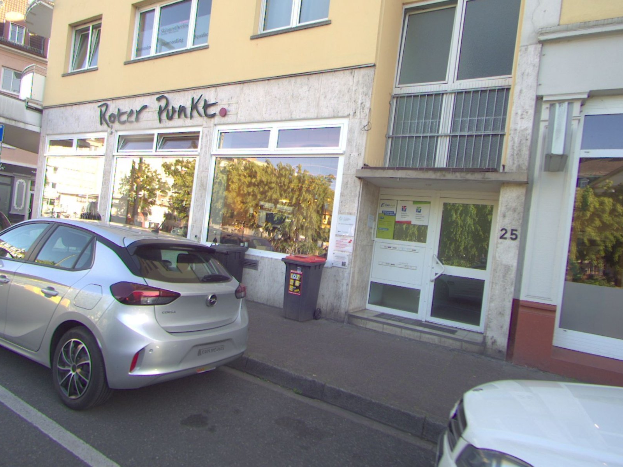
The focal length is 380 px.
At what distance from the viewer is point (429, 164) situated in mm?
6972

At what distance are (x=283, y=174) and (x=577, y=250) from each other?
41.1 feet

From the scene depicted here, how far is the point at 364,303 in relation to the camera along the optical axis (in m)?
7.24

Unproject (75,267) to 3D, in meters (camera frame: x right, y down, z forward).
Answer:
(-2.00, 0.28, 3.20)

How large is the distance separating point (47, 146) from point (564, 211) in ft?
45.1

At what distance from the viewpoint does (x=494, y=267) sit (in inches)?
250

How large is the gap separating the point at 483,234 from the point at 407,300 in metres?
2.28

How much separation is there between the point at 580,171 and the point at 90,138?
11525 millimetres

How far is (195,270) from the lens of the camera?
352 cm

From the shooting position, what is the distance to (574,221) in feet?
17.4

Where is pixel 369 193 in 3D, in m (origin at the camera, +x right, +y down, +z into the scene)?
(1.03, -0.68, 6.95)

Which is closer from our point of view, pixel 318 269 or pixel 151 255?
pixel 151 255

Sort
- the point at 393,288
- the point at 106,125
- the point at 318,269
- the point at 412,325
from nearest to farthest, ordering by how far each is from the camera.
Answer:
1. the point at 412,325
2. the point at 318,269
3. the point at 393,288
4. the point at 106,125

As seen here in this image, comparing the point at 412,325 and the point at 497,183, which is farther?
the point at 412,325

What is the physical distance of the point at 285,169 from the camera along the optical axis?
14.2 m

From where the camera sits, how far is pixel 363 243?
6.89m

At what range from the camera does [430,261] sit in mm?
6859

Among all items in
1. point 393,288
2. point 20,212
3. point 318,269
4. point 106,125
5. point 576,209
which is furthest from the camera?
point 20,212

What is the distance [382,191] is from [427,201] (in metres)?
0.86

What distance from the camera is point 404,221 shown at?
7.13 metres

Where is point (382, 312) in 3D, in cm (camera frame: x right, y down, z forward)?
(134, 144, 721)

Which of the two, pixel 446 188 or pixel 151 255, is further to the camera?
pixel 446 188

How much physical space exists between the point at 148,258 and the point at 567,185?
17.3 ft
